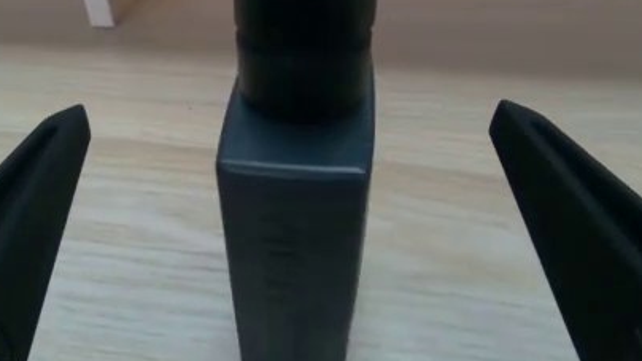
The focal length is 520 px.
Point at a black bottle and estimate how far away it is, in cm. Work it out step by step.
Location: (294, 159)
Edge pixels: (219, 143), (373, 155)
Span in pixels = √((373 − 219)² + (155 − 143)²) = 154 px
True span ≈ 3.3 cm
Depth = focal length × true span ÷ span in pixels = 520 × 3.3 ÷ 154 = 11.1 cm
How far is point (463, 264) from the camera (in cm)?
20.4
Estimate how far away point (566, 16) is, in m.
0.335
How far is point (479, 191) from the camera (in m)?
0.231
